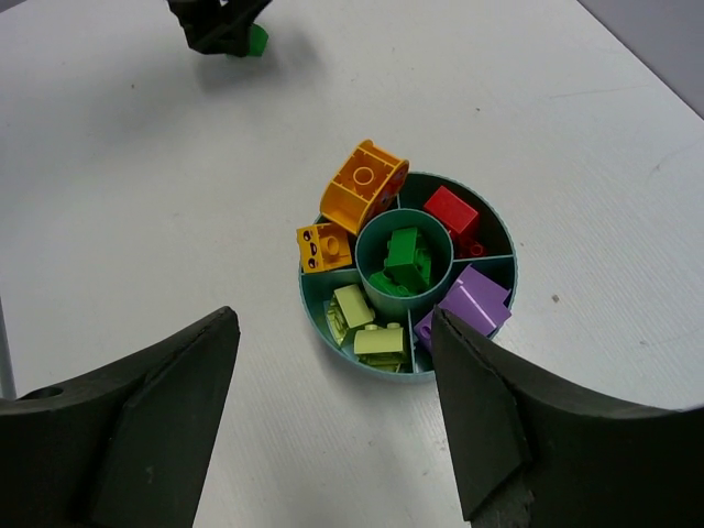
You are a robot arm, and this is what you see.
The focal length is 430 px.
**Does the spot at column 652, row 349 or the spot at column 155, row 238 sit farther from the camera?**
the spot at column 155, row 238

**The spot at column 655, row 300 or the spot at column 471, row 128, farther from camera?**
the spot at column 471, row 128

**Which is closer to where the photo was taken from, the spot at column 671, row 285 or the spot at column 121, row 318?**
the spot at column 671, row 285

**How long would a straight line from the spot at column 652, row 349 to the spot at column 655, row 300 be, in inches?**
about 1.6 inches

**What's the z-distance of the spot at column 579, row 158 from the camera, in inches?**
about 16.0 inches

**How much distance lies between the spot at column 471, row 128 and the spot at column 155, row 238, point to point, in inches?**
about 13.5 inches

